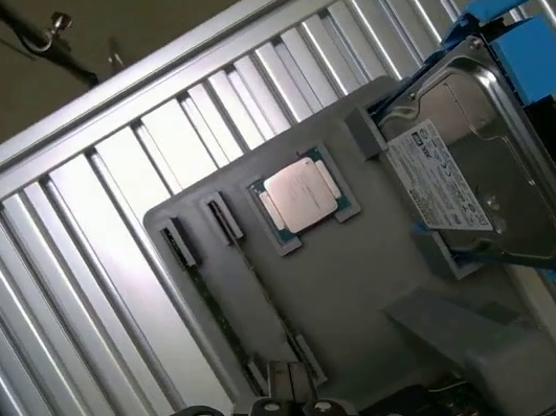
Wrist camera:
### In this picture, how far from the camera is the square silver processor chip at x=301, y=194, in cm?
28.1 centimeters

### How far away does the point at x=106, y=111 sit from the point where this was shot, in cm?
30.3 centimeters

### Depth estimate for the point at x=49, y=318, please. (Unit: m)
0.290 meters

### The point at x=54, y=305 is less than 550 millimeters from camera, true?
yes

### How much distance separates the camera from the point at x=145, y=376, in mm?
292 millimeters

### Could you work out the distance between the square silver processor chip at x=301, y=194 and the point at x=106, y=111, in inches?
6.3 inches

